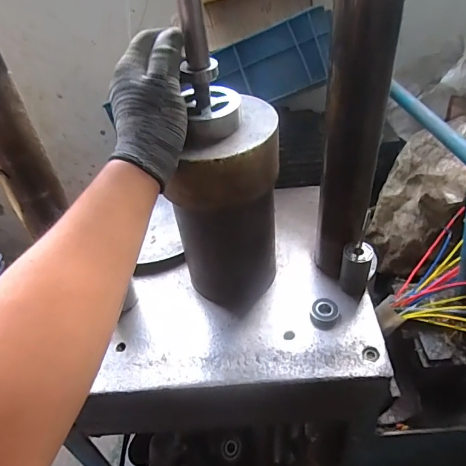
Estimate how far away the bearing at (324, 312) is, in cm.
55.4
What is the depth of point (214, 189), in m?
0.476
